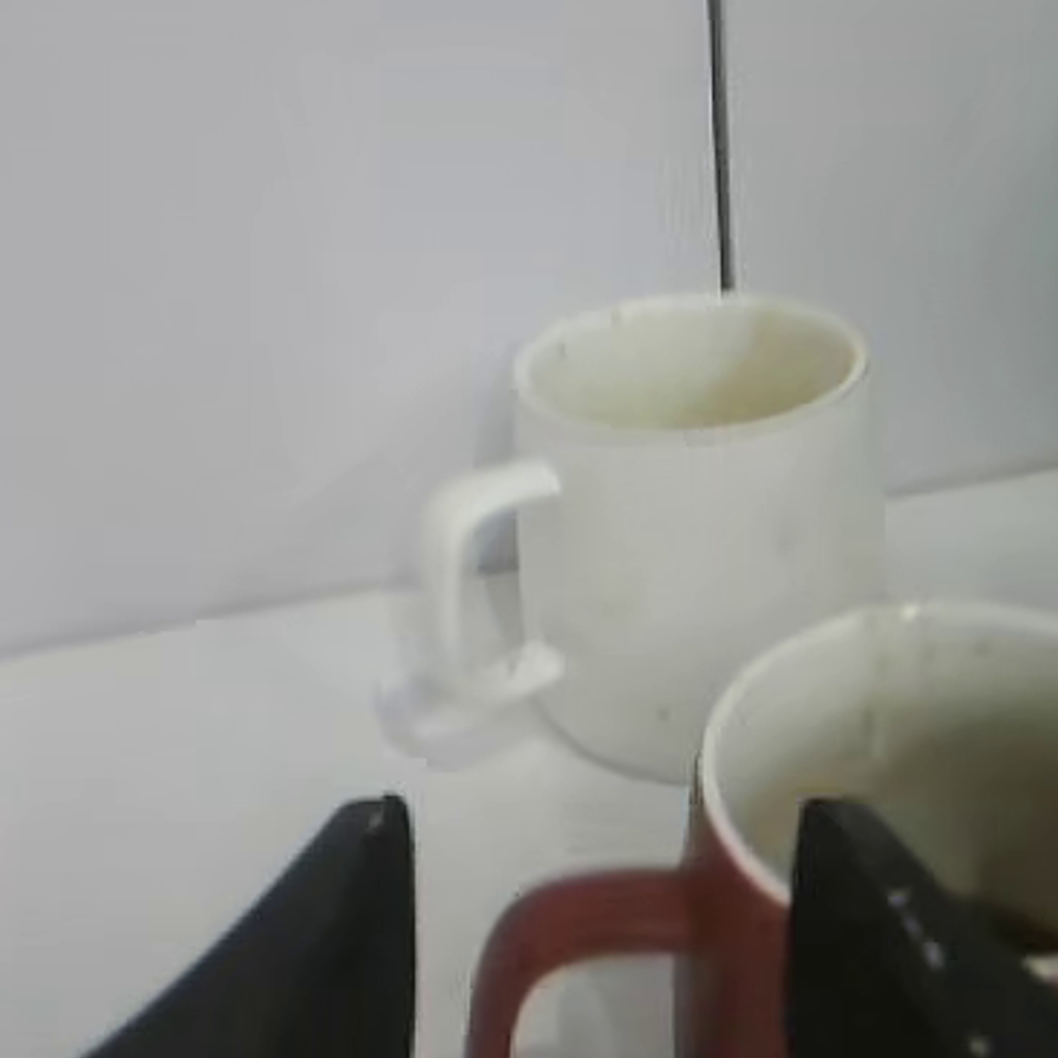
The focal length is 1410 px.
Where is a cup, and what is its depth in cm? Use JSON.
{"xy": [690, 488], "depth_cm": 29.6}
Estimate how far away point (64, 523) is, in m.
0.39
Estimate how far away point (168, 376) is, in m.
0.38
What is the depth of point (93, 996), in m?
0.29
